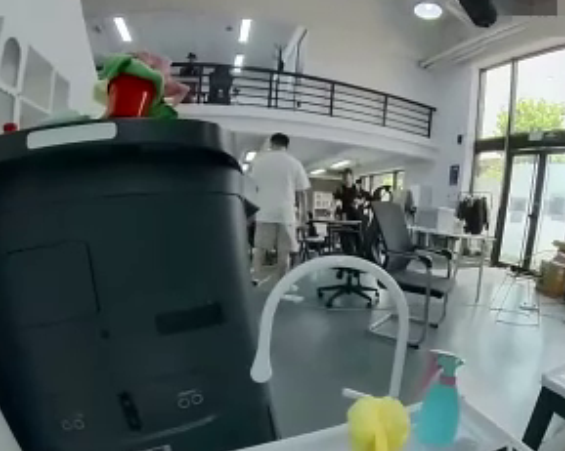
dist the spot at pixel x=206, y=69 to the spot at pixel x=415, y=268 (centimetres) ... 526
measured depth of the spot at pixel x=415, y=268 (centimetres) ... 213
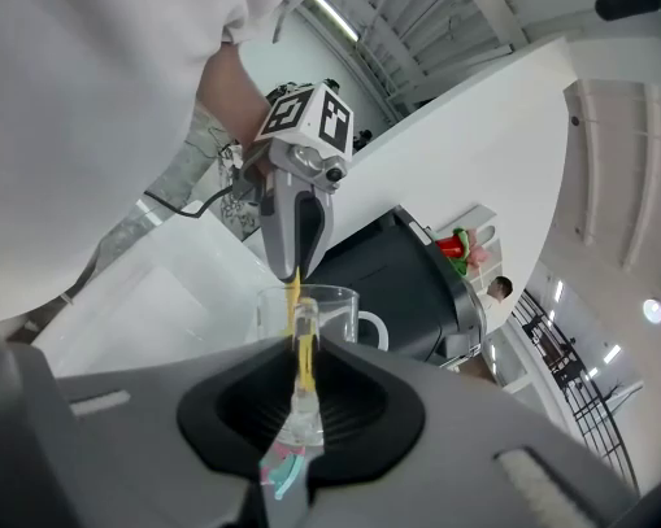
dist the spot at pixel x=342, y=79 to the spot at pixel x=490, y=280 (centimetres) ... 401
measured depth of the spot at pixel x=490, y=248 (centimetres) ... 175
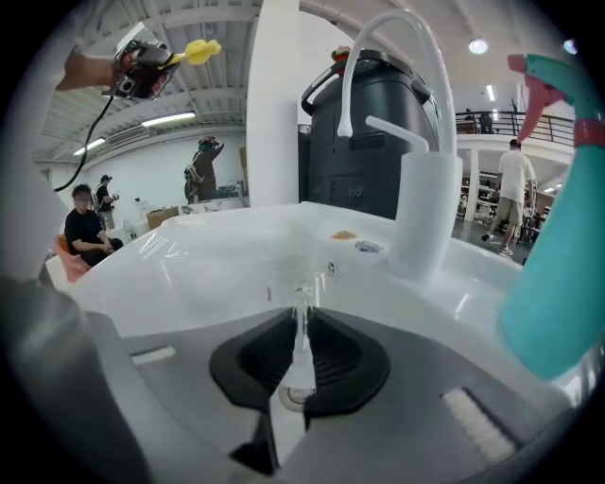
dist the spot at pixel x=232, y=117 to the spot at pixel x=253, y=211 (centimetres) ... 396
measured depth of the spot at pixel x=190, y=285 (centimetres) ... 21
